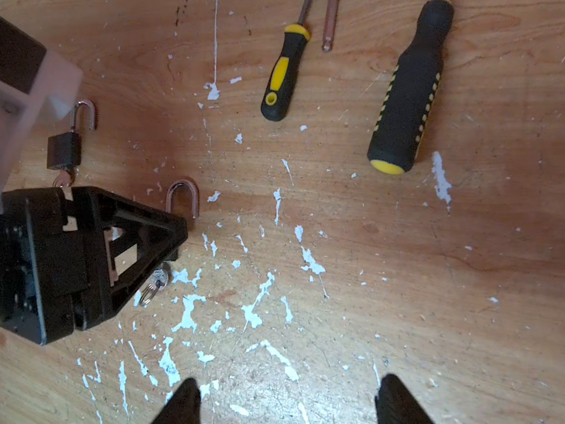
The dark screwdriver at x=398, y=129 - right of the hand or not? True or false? True
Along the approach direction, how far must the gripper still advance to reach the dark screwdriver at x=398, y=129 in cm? 10.8
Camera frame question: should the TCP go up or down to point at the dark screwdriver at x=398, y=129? up
